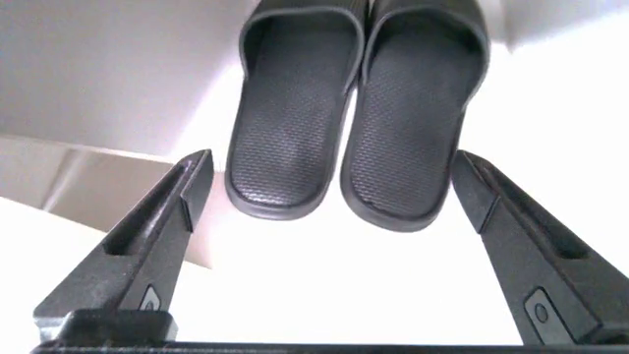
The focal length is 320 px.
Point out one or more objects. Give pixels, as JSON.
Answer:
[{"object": "black slippers", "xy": [295, 118]}]

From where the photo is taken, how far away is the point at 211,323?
0.980 ft
